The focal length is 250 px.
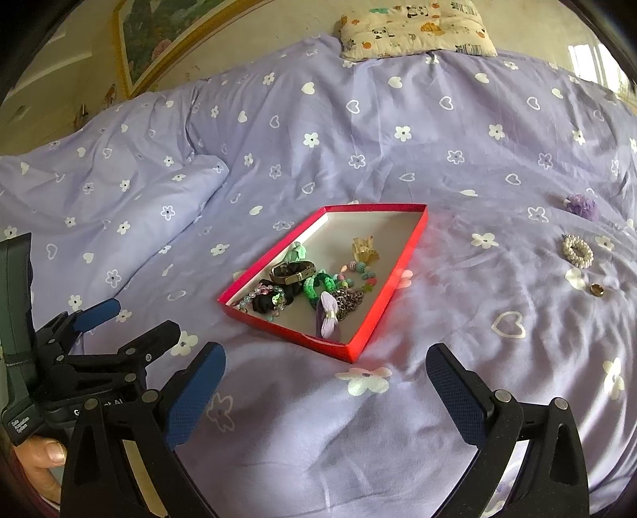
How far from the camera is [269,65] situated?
0.54 meters

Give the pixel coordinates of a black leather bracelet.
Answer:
(293, 273)

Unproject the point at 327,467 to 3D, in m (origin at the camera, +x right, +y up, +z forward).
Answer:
(0.003, -0.126, 0.122)

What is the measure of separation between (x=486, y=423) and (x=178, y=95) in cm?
118.8

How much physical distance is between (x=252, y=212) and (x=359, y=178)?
0.908 ft

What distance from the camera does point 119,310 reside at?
0.19 metres

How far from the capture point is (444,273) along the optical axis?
268 mm

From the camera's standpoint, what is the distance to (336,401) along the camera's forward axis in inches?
6.04

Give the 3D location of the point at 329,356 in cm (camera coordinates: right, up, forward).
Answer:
(0.6, -7.5, 21.2)

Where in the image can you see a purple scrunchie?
(581,206)

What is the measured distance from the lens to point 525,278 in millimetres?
215

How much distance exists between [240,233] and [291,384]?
0.42 meters

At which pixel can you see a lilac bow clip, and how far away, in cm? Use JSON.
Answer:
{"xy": [327, 315], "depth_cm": 23.4}

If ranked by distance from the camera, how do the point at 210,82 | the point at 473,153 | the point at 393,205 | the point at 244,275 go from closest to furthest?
the point at 244,275
the point at 393,205
the point at 473,153
the point at 210,82

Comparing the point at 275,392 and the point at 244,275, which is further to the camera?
the point at 244,275

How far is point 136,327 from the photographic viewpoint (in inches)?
13.28

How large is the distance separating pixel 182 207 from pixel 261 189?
24.8cm

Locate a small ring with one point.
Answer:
(595, 290)

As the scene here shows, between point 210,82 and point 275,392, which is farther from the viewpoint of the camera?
point 210,82

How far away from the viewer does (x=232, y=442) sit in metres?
0.15

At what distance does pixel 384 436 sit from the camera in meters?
0.13

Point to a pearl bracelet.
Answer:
(577,251)
